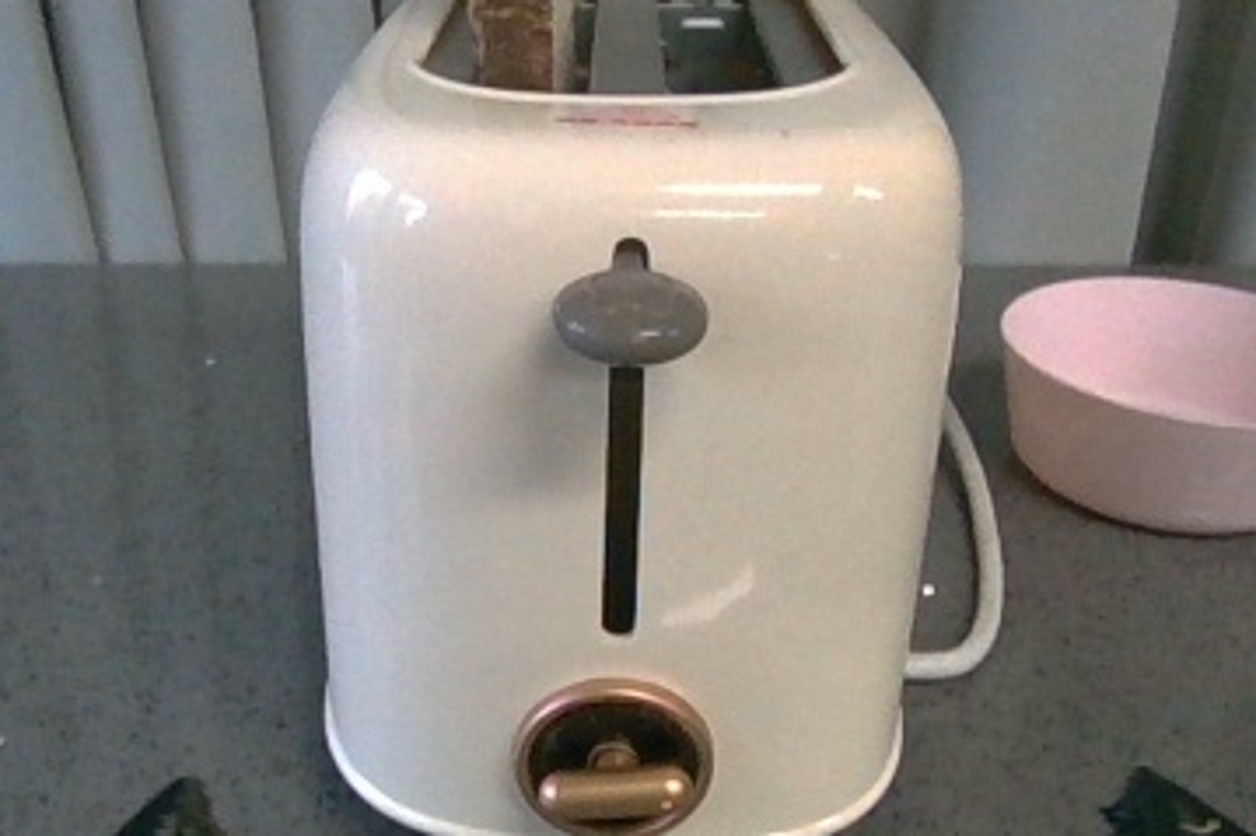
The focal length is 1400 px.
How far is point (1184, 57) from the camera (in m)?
0.61
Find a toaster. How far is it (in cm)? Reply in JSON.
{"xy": [631, 320], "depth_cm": 20.3}
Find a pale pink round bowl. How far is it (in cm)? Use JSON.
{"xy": [1177, 424], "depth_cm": 39.7}
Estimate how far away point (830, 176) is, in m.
0.23
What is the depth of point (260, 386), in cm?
52.6
